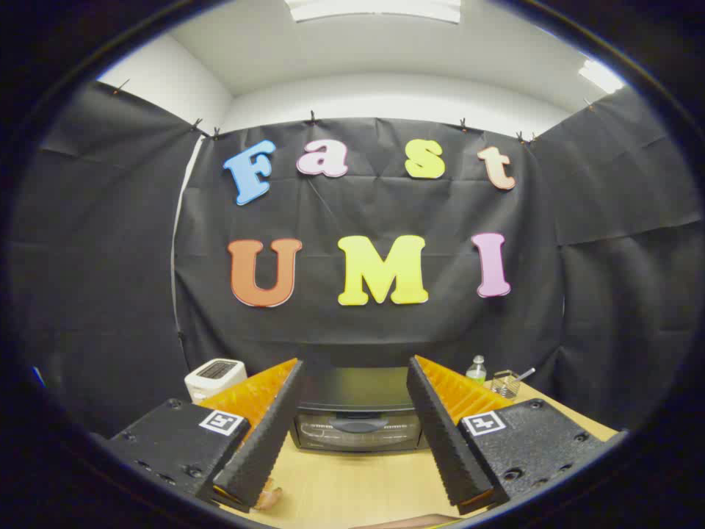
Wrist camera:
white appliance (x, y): column 215, row 376
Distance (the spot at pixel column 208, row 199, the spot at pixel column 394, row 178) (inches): 35.2
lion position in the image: not in the image
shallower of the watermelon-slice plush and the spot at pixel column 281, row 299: not in view
